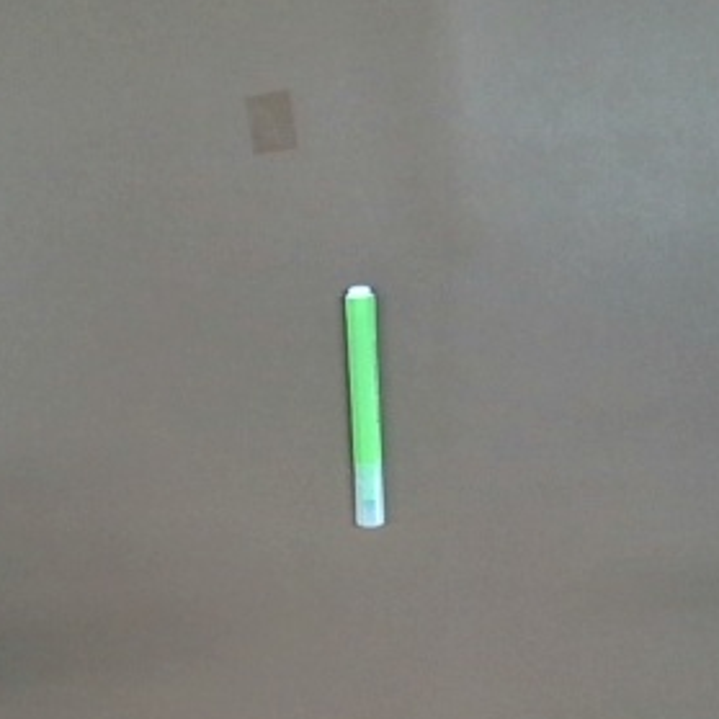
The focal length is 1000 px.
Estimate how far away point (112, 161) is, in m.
0.527
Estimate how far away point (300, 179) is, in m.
0.532
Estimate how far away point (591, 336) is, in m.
0.553
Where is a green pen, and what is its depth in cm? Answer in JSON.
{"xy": [359, 300], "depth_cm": 53.8}
